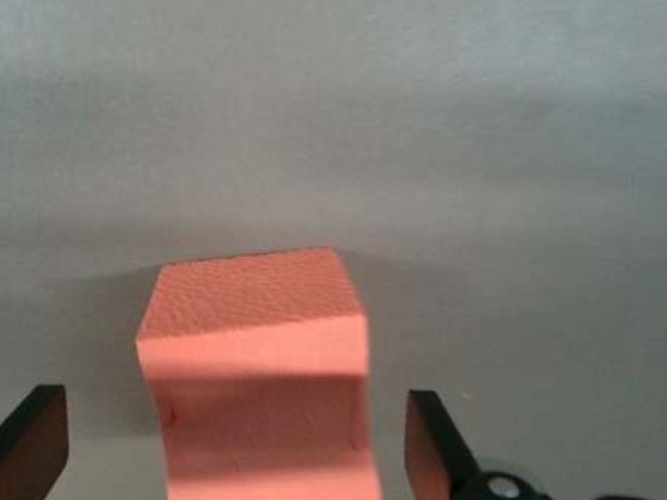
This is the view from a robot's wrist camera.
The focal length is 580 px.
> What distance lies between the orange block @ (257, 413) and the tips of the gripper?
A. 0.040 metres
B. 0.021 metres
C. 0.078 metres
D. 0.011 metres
B. 0.021 metres
